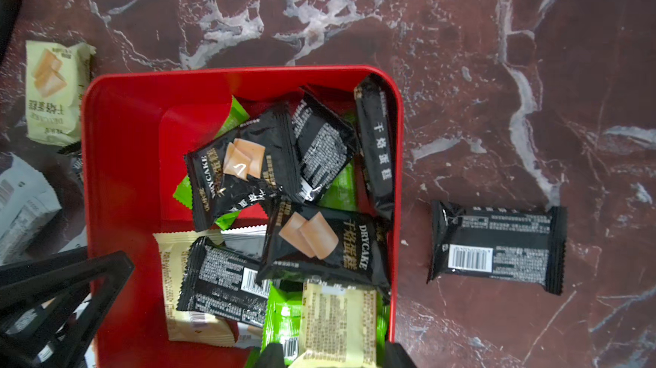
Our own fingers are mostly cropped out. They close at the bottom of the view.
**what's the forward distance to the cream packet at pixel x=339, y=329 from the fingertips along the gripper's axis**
37 mm

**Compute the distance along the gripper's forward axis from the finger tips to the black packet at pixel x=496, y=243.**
78 mm

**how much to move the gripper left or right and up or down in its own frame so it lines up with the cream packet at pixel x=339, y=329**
right: 3 mm, down: 31 mm

